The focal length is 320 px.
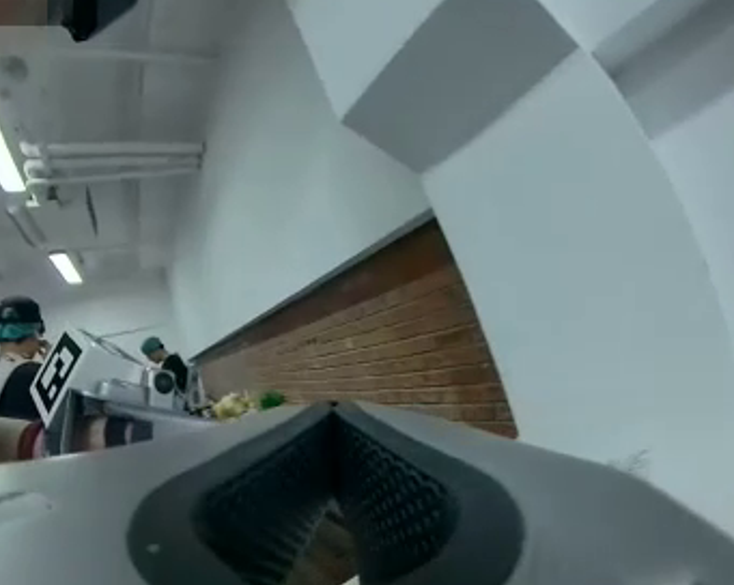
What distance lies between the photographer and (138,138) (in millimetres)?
1954

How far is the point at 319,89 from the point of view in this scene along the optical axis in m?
1.046

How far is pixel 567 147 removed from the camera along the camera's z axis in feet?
1.539

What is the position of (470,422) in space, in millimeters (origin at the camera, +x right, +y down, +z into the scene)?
(330, 418, 1005)

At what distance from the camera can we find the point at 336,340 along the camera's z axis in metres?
1.511

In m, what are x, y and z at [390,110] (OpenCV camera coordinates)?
(0.051, -0.351, 0.569)

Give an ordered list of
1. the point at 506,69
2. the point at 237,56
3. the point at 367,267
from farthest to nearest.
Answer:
the point at 237,56, the point at 367,267, the point at 506,69

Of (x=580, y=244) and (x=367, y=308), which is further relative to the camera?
(x=367, y=308)

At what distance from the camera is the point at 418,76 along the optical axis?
49.8 centimetres

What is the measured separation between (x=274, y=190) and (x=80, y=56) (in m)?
1.491

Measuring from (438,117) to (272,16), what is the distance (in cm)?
128.2

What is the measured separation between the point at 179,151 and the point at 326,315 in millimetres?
1829

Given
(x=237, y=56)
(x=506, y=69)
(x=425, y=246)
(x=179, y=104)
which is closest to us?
(x=506, y=69)

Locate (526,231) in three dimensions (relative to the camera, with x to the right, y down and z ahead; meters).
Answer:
(0.296, -0.108, 0.567)

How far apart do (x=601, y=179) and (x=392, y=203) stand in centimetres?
55.0

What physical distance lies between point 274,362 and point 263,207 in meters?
1.100

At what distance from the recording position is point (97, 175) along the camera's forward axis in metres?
1.771

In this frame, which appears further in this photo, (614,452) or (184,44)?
(184,44)

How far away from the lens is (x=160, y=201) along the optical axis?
8.704 ft

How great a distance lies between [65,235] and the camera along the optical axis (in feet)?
7.986

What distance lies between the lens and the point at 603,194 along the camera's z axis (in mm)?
446

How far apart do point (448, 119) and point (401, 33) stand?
19.2 centimetres
